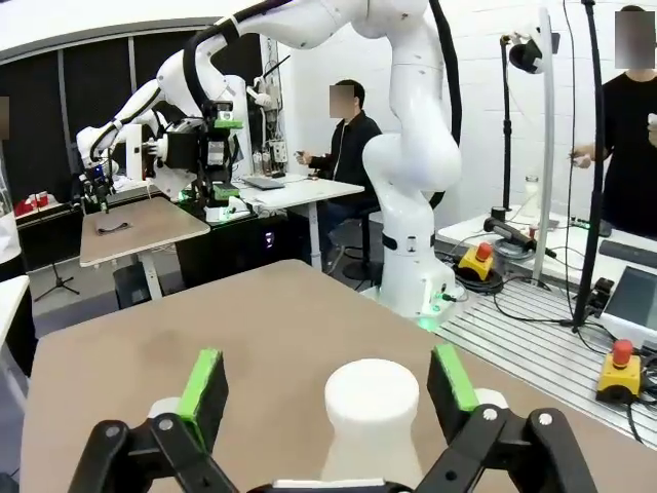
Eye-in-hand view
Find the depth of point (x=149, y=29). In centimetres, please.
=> 346
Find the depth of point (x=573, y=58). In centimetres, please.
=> 180
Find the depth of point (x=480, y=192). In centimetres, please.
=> 276
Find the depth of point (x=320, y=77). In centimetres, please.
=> 390
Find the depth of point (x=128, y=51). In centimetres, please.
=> 351
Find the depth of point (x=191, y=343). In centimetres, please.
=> 55
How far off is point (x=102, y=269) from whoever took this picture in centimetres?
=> 337
